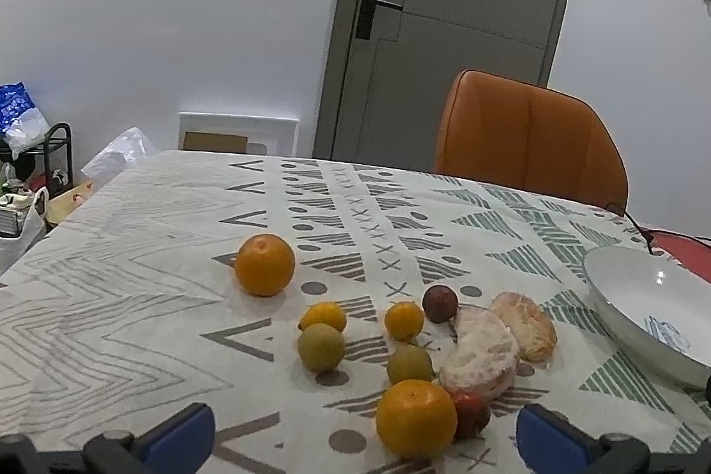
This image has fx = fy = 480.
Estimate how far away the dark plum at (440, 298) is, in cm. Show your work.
True size ≈ 2.7 cm
Edge pixels: (440, 284), (440, 324)
Apparent size = 324 - 284 = 40 px
Depth = focal length · true size / apparent size = 480 · 2.7 / 40 = 32.4 cm
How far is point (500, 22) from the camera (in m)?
1.590
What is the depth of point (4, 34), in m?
1.275
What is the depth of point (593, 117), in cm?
92.5
